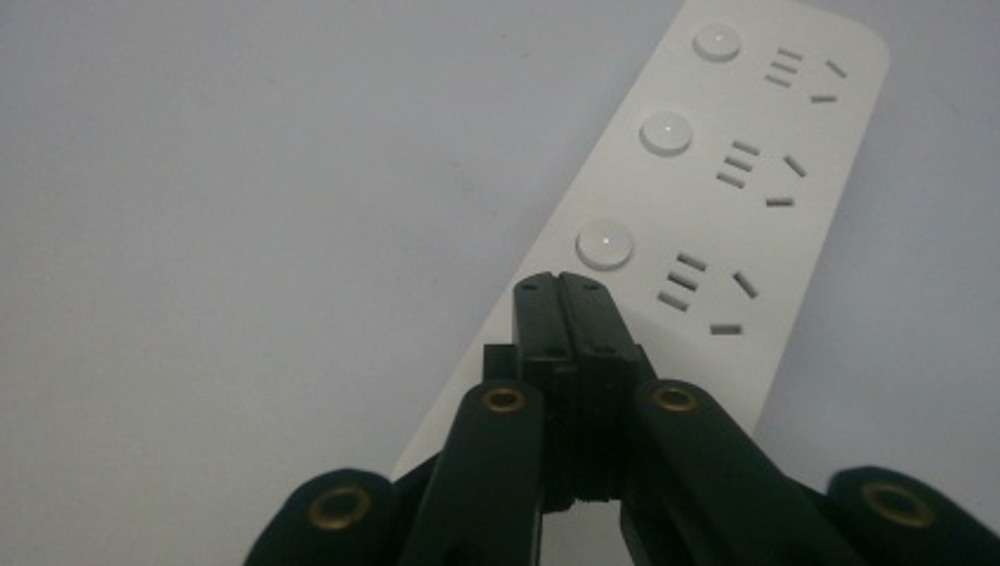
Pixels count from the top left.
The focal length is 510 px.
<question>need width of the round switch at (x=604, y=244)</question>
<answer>1.6 centimeters.</answer>
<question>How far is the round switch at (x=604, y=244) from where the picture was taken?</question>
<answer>14.3 centimeters.</answer>
